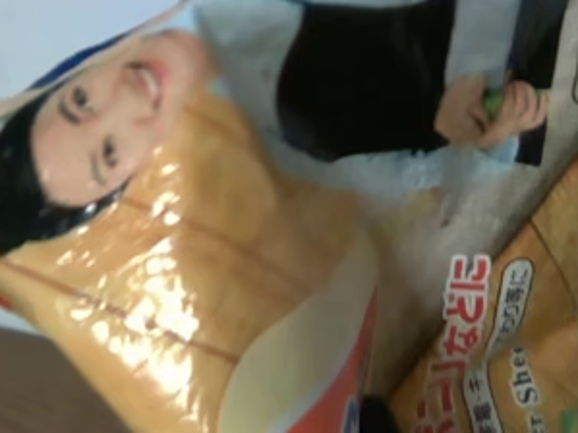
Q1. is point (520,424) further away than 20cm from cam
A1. Nope

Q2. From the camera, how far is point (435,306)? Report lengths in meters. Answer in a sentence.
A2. The distance between the lens and point (435,306) is 0.103m.

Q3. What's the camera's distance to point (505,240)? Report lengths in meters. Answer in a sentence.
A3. Point (505,240) has a depth from the camera of 0.105m.

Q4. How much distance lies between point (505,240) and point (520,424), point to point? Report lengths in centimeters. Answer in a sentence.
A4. Measured in 3D, the distance from point (505,240) to point (520,424) is 3.3cm.

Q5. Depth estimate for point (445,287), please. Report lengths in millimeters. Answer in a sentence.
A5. Point (445,287) sits 103mm from the camera.

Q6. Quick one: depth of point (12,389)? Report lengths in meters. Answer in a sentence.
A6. The z-distance from the camera to point (12,389) is 0.382m.

